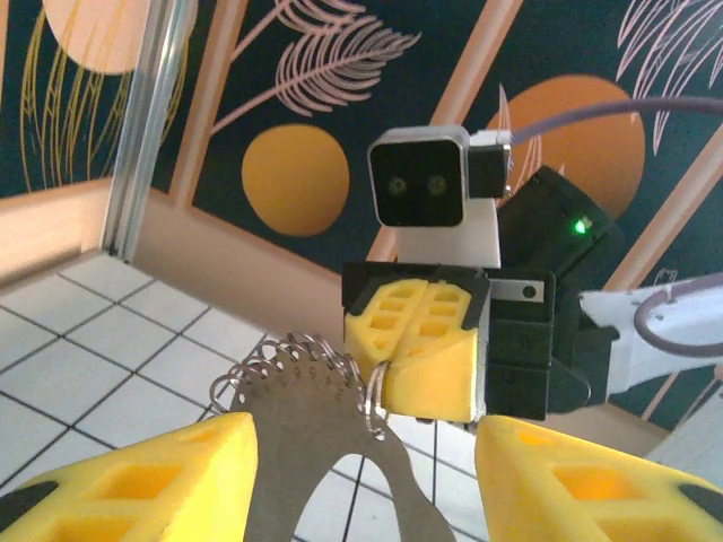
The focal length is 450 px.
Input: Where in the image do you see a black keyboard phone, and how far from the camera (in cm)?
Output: I don't see the black keyboard phone anywhere in the frame.
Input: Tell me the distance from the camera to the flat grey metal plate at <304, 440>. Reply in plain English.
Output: 13.2 cm, roughly.
